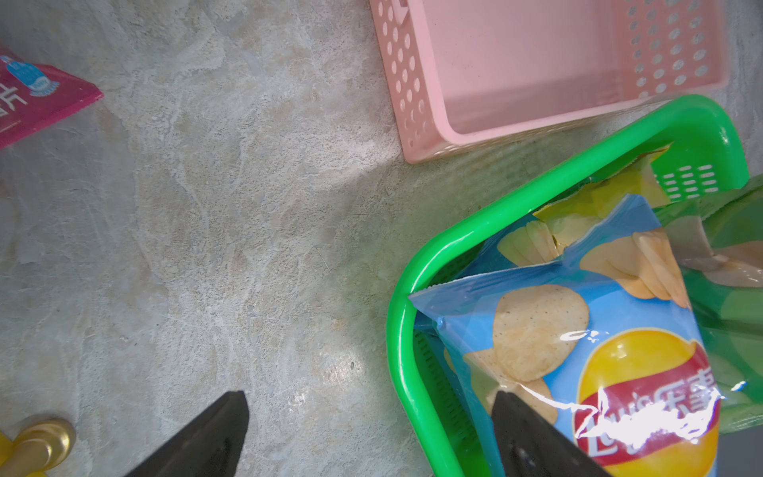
finger-to-pink basket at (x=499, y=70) gap	12in
